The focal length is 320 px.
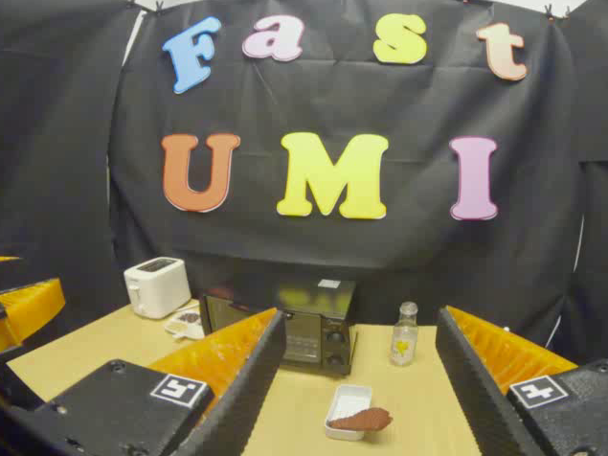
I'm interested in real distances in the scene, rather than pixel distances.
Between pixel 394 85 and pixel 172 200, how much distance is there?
901 mm

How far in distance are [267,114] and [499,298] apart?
1079 mm

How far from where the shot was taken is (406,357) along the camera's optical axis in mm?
649

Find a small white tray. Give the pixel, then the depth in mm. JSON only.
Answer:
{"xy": [347, 411], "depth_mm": 504}

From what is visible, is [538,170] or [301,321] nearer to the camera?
[301,321]

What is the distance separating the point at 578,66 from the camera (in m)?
0.638

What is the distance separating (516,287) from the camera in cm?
87.4

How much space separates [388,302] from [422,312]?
0.428ft

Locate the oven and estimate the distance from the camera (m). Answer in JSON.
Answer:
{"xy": [308, 328], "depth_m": 0.619}

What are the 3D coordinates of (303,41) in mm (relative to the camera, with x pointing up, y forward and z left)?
(722, 883, 34)

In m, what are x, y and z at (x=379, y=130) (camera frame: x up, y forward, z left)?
(0.347, 0.902, -0.233)

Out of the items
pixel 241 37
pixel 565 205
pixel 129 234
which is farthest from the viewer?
pixel 129 234

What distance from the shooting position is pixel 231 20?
2.981 ft

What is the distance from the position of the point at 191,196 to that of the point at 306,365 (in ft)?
2.427

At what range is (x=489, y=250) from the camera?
2.874 feet

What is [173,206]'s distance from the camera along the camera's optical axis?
1068mm

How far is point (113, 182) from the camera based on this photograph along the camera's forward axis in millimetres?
1117

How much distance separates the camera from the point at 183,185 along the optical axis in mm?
1047

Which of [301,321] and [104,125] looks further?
[104,125]
